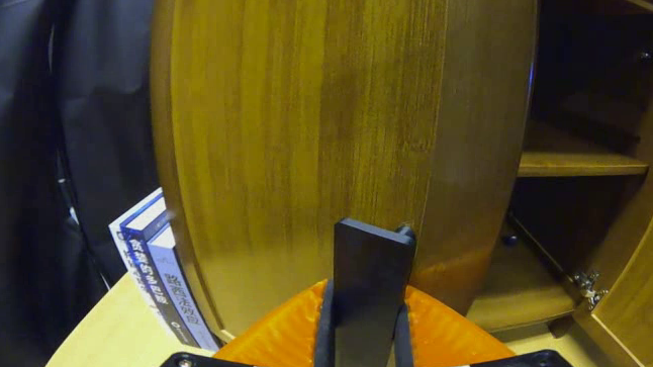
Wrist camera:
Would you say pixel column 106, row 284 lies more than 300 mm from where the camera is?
Yep.
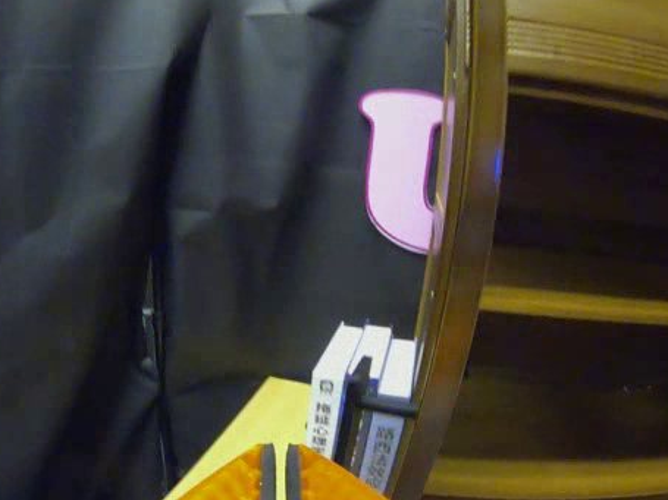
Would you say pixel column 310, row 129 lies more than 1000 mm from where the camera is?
Nope.
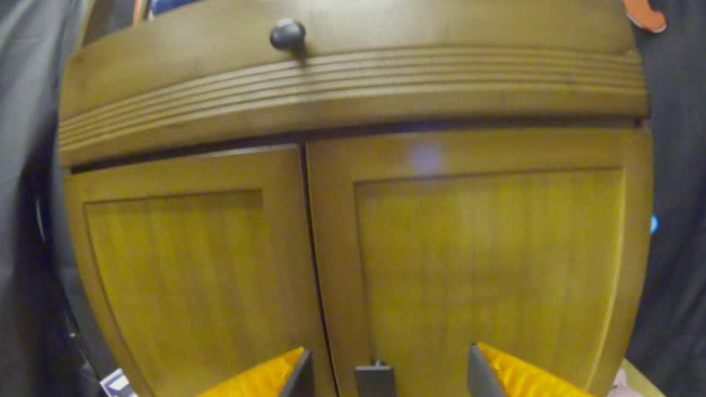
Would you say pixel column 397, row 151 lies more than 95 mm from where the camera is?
Yep.
